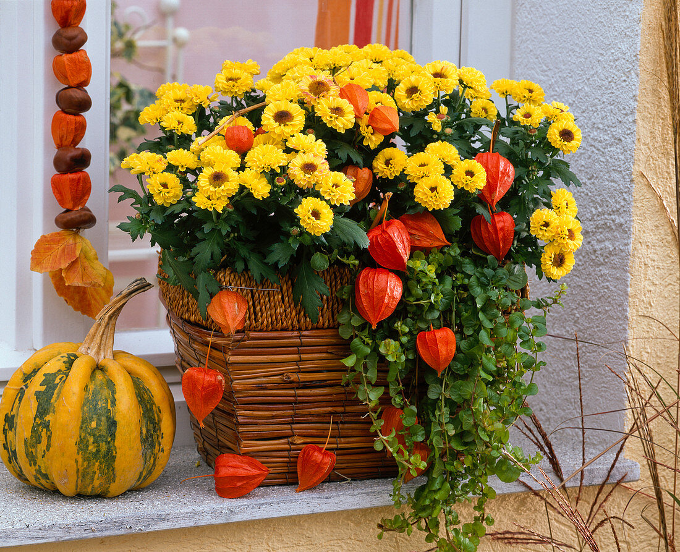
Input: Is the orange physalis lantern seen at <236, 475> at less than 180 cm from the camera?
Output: Yes.
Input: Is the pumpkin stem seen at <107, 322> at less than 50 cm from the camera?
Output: No.
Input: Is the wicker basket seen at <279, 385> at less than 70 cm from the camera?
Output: No.
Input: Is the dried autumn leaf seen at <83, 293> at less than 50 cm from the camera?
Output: No.
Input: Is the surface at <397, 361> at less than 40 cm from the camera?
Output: No.
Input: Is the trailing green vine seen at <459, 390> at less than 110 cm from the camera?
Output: Yes.
